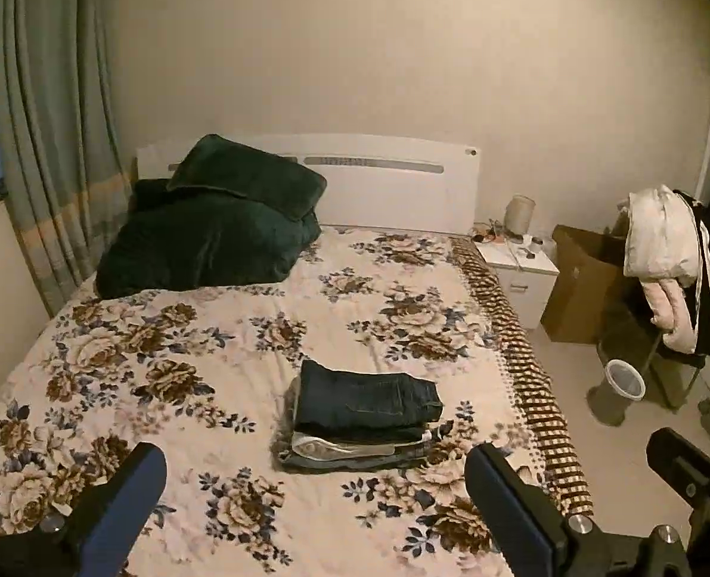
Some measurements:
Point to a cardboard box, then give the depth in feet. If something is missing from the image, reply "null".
[585, 285], 5.8 feet
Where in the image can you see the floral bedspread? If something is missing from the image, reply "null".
[203, 363]
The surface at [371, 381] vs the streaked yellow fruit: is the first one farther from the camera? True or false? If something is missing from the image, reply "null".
null
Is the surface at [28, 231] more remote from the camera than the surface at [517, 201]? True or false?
False
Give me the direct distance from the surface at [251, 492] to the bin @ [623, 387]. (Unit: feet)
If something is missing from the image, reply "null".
5.9 feet
